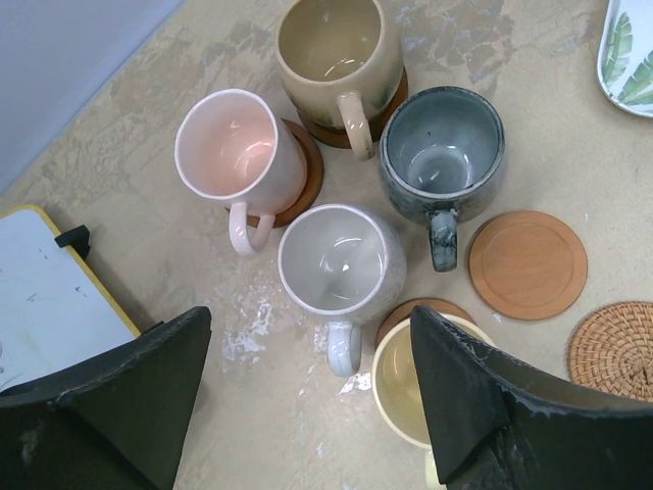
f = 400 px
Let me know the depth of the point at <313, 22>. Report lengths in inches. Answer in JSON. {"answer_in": 12.4}
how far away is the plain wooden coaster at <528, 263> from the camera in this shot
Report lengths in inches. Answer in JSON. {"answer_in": 12.7}
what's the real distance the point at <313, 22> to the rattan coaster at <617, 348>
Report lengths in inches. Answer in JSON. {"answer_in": 13.6}
